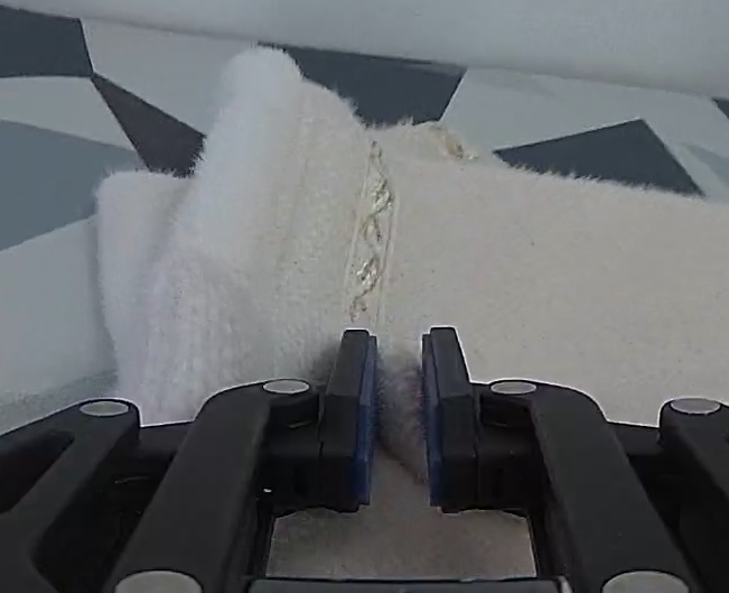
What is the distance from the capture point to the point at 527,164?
0.358 meters

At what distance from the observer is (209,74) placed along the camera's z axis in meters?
0.373

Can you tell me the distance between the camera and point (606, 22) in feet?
1.427

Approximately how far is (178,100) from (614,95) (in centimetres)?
23.3

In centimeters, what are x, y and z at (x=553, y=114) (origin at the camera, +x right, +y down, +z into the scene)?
(9.4, -8.9, 40.2)

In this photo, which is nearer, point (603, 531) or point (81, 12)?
point (603, 531)

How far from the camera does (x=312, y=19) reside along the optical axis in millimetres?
418

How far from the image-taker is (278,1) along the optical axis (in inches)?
16.18

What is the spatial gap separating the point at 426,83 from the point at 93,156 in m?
0.176

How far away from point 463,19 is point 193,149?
18.3cm

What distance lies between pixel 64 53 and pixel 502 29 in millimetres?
231

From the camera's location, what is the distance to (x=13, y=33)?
375 mm

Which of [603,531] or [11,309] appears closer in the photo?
[603,531]

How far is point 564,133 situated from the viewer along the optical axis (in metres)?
0.386

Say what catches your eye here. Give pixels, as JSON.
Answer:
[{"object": "fluffy cream sweater", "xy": [675, 260]}]

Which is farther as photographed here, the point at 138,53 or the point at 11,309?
the point at 138,53

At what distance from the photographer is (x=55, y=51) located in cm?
37.0

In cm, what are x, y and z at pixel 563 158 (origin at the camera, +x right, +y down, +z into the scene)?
(9.0, -6.1, 36.6)
